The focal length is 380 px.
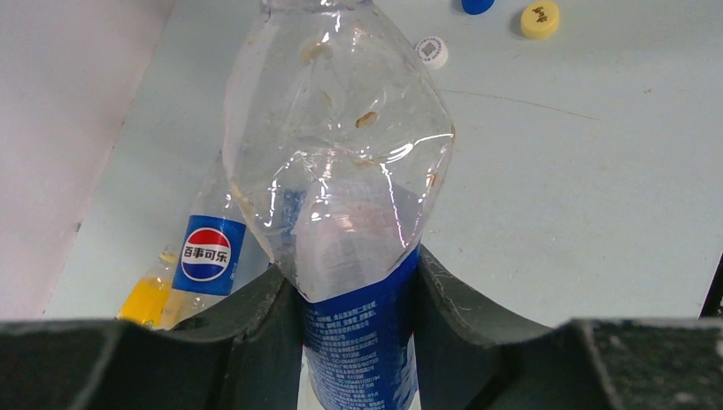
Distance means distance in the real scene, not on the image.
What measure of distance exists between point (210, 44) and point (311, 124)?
1.693 feet

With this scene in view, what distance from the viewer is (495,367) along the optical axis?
0.138 feet

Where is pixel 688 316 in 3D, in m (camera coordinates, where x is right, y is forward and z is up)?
(0.213, 0.241, -0.073)

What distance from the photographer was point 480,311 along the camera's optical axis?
82mm

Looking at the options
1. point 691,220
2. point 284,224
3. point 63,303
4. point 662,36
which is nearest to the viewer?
point 284,224

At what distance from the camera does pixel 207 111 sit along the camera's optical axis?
0.498 meters

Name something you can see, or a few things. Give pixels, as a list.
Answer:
- clear bottle [340, 168]

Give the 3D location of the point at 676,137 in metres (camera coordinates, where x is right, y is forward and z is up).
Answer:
(0.224, 0.264, 0.048)

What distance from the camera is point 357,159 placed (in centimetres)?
9.7

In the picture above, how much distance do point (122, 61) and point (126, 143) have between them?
4.85 inches

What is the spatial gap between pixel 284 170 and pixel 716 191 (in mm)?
299

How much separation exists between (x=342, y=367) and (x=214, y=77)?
1.591ft

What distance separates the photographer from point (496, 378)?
0.042 m

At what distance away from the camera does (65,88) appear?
52.8cm

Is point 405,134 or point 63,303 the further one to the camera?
point 63,303

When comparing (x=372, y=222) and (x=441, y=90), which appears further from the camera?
(x=441, y=90)

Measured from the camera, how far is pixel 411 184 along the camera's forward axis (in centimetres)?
10.4

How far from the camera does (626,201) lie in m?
0.270
